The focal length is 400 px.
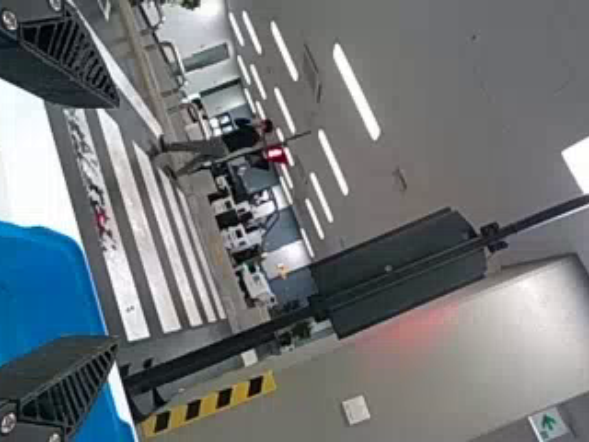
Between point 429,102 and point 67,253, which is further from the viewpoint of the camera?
point 429,102

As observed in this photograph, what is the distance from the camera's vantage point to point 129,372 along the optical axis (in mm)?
2307

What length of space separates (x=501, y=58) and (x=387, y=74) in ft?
5.265

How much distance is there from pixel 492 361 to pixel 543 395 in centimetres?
30.4

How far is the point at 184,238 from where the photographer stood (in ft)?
17.884

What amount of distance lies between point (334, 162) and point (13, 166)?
6393 mm

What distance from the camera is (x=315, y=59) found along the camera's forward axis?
5.893m

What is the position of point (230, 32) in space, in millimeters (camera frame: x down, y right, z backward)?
(-3877, -1315, -8077)

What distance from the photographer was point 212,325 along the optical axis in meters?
5.137

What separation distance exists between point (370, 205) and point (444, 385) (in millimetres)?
3858

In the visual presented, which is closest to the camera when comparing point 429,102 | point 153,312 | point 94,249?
point 94,249

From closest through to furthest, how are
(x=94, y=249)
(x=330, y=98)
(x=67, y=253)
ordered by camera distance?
(x=67, y=253) < (x=94, y=249) < (x=330, y=98)

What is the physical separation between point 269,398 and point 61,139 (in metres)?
2.105

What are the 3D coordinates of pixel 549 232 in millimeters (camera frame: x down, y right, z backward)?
(74, 1586, -2604)

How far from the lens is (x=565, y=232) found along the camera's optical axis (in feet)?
8.094

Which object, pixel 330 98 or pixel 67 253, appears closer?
pixel 67 253

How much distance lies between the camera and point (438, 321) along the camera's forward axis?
7.676ft

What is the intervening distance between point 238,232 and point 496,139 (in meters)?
7.380

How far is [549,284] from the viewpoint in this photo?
238.1 centimetres

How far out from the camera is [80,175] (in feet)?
8.557

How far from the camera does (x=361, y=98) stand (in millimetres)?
4764

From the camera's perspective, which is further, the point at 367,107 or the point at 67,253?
the point at 367,107

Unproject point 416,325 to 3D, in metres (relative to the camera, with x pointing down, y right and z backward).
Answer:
(0.594, 0.693, -2.338)
